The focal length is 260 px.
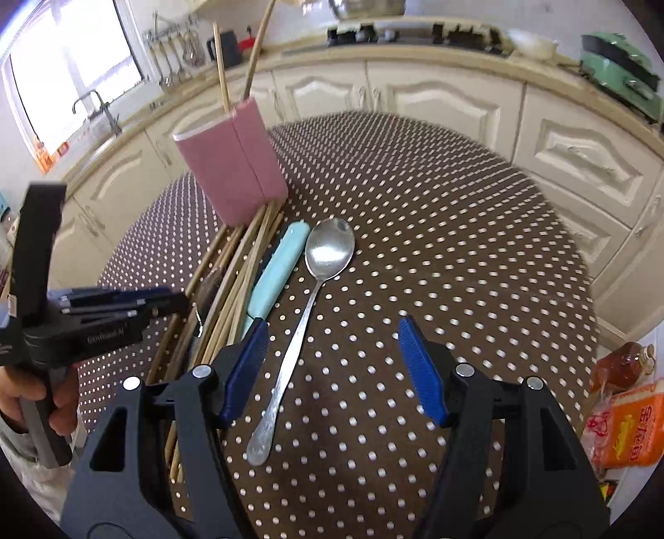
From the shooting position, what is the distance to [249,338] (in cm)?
9.8

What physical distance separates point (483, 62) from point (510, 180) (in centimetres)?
38.1

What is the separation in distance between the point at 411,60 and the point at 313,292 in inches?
23.63

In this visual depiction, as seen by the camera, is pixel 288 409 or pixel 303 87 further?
pixel 303 87

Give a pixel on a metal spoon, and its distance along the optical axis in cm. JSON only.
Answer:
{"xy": [307, 307], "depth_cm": 17.1}

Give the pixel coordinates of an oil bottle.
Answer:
(623, 365)

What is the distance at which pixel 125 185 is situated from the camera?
2.623ft

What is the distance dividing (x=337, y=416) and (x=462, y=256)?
14.0 cm

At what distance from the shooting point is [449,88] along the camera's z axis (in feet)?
1.507

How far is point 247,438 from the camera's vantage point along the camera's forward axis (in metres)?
0.121

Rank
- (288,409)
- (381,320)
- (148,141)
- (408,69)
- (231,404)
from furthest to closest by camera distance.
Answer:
(148,141)
(408,69)
(381,320)
(288,409)
(231,404)

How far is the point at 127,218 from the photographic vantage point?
85.6cm

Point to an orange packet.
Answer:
(627,427)

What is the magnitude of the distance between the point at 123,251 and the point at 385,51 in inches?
27.08

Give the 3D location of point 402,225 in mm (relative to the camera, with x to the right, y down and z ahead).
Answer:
(56, -25, 204)

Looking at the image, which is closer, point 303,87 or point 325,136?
point 325,136

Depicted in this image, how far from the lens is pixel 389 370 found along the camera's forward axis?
5.39 inches

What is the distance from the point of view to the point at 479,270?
0.536 ft

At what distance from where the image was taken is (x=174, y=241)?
0.261m

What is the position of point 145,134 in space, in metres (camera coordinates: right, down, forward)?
(-0.804, -0.518, 0.780)
